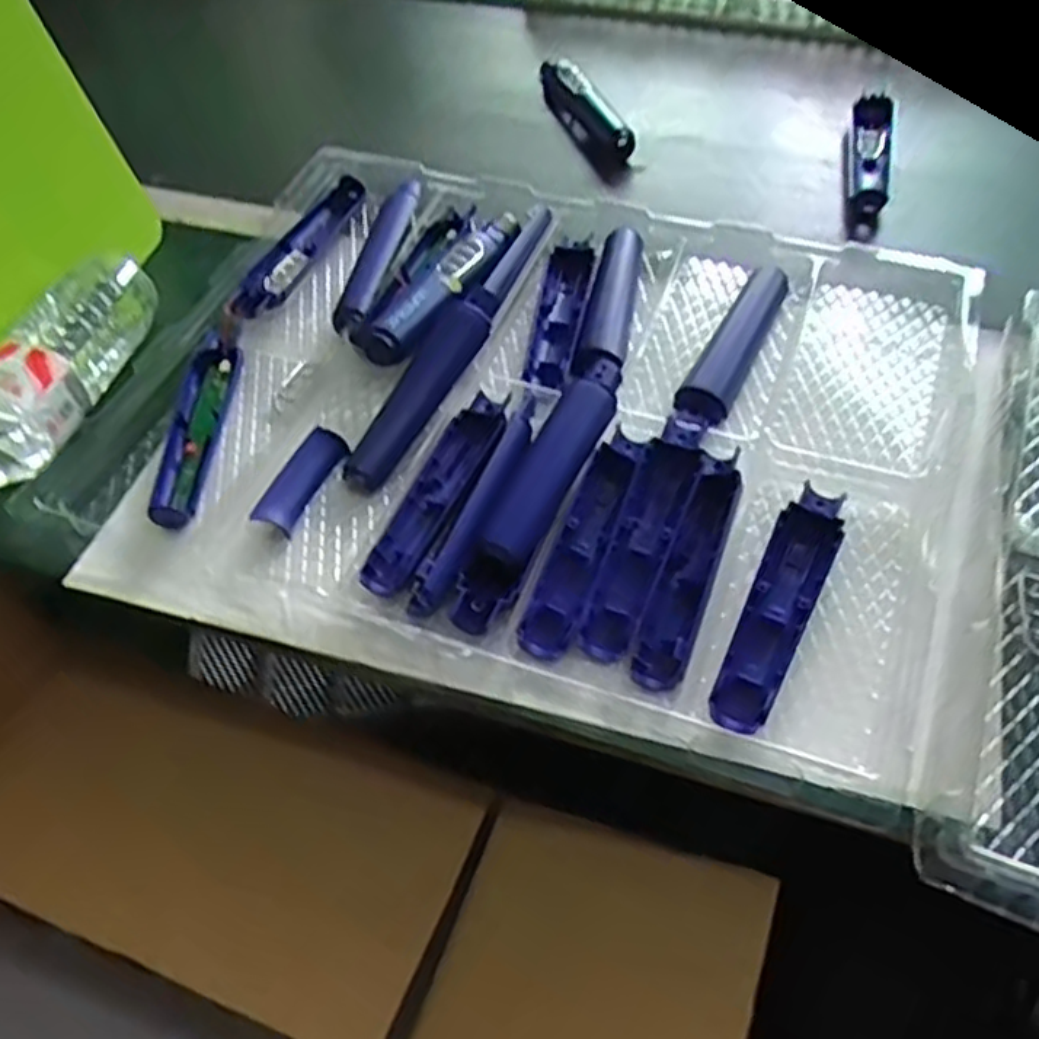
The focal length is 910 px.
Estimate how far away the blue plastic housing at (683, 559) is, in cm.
53.1
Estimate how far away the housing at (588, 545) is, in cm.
55.0
